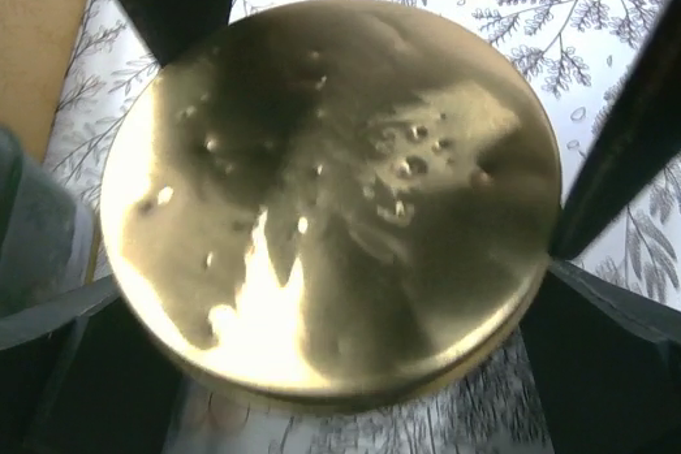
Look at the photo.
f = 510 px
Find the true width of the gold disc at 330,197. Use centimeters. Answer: My estimate is 7.9cm.
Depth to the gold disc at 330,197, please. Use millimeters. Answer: The gold disc at 330,197 sits about 88mm away.
